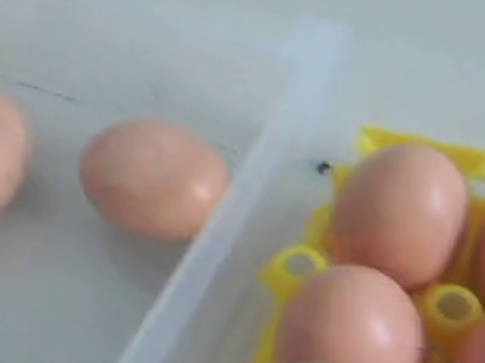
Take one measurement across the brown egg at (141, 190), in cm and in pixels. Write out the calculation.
Real size: about 4.0 cm
Opposite edges: (120, 225), (180, 129)
Apparent size = sqrt((180 - 120)^2 + (225 - 129)^2) = 113 px
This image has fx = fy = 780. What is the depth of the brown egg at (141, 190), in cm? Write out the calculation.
Depth = focal length * real size / apparent size = 780 * 4.0 / 113 = 27.6 cm
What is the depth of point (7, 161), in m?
0.285
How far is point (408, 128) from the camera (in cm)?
33.7
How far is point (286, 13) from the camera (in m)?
0.382
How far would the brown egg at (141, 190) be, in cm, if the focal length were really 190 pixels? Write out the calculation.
Depth = focal length * real size / apparent size = 190 * 4.0 / 113 = 6.7 cm
